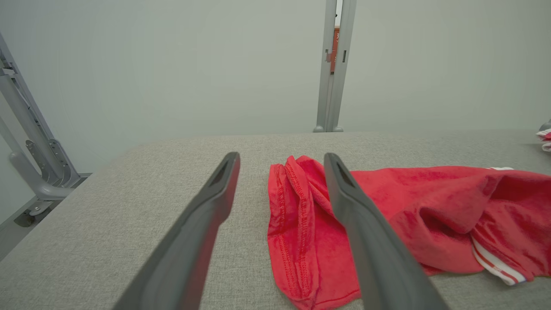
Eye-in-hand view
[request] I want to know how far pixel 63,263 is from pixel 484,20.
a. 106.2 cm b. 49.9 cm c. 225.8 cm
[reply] a. 106.2 cm
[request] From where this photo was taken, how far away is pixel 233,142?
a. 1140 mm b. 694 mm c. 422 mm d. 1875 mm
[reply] c. 422 mm
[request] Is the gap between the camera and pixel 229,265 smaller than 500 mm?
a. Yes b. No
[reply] a. Yes
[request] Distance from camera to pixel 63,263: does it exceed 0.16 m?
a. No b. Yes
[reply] b. Yes
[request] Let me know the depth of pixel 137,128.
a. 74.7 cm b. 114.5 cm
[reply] a. 74.7 cm
